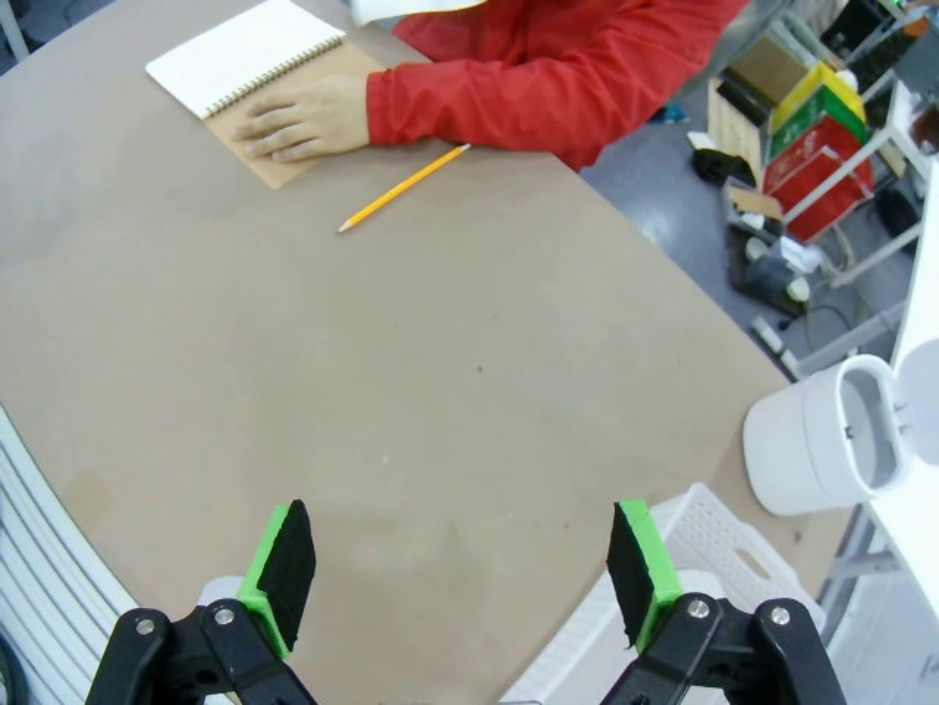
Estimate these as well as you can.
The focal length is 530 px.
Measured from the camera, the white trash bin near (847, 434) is 14.9 inches away.
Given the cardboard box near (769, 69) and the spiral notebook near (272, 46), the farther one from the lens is the cardboard box.
